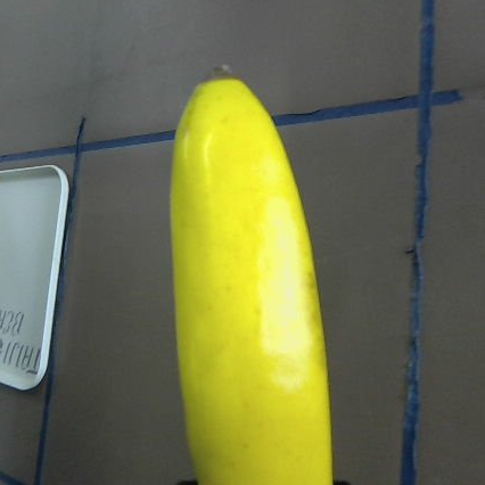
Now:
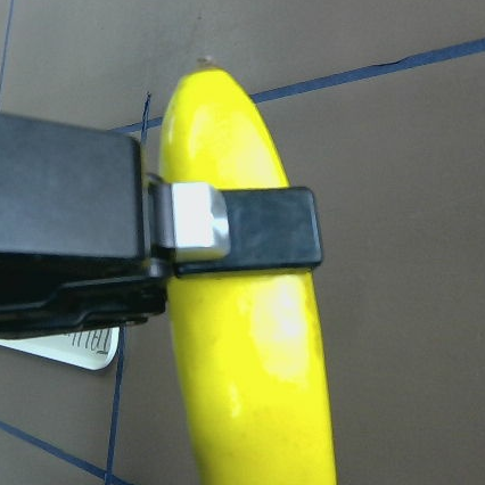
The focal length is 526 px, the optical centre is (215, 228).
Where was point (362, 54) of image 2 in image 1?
[280, 101]
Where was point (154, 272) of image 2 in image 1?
moved
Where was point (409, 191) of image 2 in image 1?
[316, 238]
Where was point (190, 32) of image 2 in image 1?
[125, 60]
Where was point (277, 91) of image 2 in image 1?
hidden
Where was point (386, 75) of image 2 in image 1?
[301, 125]
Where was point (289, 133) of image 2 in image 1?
hidden
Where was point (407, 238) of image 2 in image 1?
hidden
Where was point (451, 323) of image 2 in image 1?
[348, 365]
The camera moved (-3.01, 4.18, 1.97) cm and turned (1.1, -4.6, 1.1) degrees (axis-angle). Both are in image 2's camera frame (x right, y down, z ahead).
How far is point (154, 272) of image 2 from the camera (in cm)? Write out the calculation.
In image 1: it moved, so can't triangulate
Depth ~ 12.2 cm
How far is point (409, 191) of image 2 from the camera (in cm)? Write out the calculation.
In image 1: (316, 238)
Lens distortion: small
Corrected for the turn = (316, 238) rotated by (-1.1, 4.6, -1.1) degrees = (361, 246)
Parallax in y = 246 - 191 = 55 px
Pixels from centre = 246 - 228 = 18 px
Depth = (focal length * move down - pixels from centre * move ahead) / parallax = (526 * 4.18 - 18 * 1.97) / 55 = (2198.68 - 35.46) / 55 = 2163.22 / 55 = 39.3 cm
